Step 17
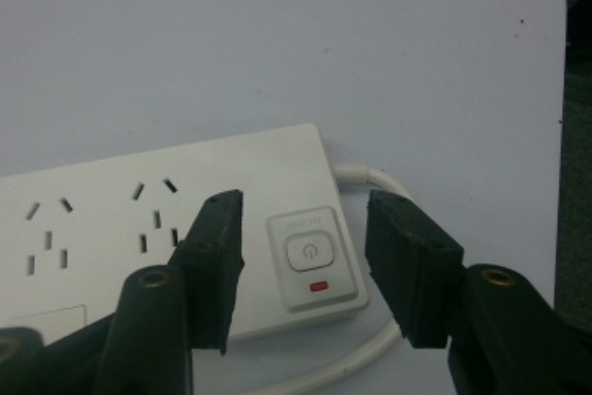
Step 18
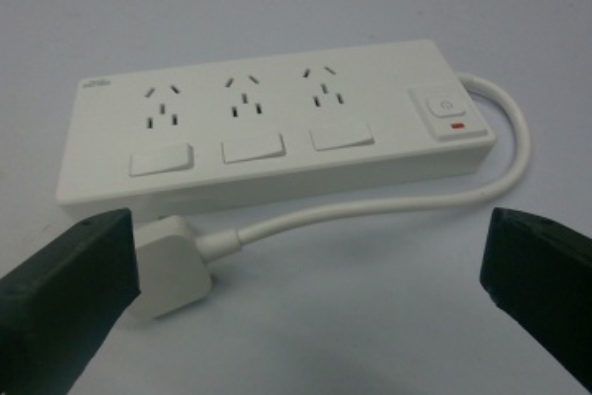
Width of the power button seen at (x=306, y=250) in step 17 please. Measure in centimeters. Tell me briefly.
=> That'd be about 1.8cm.
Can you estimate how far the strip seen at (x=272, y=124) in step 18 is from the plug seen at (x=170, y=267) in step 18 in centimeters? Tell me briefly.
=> roughly 8.8cm
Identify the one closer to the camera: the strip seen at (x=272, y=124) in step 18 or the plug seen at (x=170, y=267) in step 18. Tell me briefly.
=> It's the plug.
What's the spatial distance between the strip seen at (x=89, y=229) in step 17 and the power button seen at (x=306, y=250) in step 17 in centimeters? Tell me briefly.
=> The distance is about 8.9cm.
